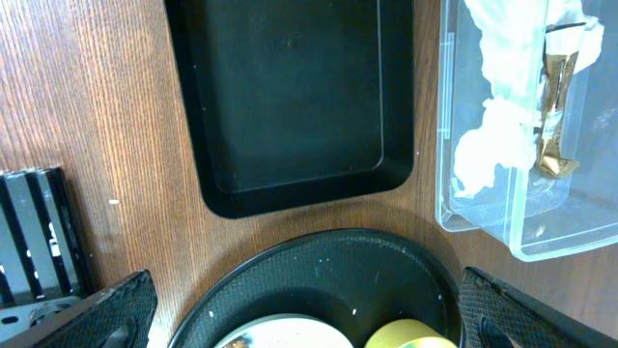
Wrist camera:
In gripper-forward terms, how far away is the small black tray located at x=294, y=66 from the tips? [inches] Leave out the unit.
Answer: 8.8
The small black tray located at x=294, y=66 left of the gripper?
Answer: Yep.
